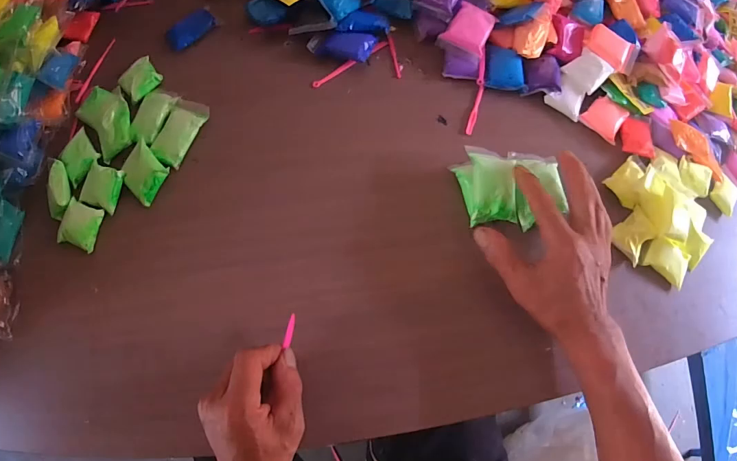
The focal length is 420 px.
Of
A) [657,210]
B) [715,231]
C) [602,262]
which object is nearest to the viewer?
[602,262]

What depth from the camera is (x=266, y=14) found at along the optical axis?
47.4 centimetres

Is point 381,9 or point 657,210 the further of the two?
point 381,9

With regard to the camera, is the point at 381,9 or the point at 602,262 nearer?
the point at 602,262

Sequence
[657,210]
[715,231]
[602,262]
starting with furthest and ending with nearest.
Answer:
[715,231] → [657,210] → [602,262]

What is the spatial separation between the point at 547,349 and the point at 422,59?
1.160ft

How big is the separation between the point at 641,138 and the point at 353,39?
1.199ft

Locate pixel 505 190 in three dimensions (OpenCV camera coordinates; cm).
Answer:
(12.7, -3.9, 38.1)

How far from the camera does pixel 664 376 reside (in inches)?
38.74

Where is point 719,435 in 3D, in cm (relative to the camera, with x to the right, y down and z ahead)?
(64.9, 38.5, 51.7)

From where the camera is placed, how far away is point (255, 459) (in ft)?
0.93

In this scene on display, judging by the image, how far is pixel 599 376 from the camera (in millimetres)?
301

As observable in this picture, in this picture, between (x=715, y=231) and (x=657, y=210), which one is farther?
(x=715, y=231)

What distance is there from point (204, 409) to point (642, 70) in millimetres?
605

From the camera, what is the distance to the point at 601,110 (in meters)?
0.45

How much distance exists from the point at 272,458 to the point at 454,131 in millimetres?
362

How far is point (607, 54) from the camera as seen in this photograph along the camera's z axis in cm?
43.4

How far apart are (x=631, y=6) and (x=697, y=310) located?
424mm

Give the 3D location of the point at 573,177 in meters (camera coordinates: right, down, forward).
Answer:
(0.183, -0.051, 0.349)

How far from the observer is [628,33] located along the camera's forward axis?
1.419ft

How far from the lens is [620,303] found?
1.287 feet

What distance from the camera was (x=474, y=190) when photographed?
0.38m

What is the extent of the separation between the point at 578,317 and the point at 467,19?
1.145 ft
